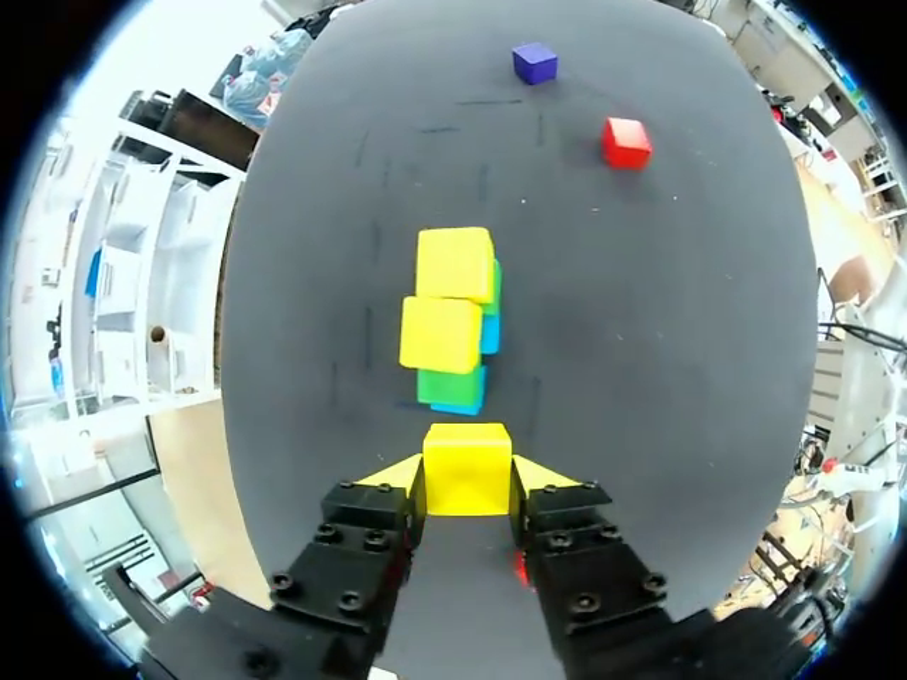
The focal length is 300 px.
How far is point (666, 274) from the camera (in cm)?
18.3
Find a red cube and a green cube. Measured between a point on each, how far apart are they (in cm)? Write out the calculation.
Red cube: pixel (625, 140), depth: about 15.5 cm
Green cube: pixel (435, 388), depth: about 15.9 cm
Difference in the image plane: about 21.6 cm
Depth difference = 15.9 - 15.5 = 0.4 cm
Distance = sqrt(difference in the image plane^2 + depth difference^2) = sqrt(21.6^2 + 0.4^2) = 21.6 cm
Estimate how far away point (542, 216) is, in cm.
19.9
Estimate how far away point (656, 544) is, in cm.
18.8
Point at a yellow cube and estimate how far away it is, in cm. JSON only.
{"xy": [455, 258], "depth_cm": 12.2}
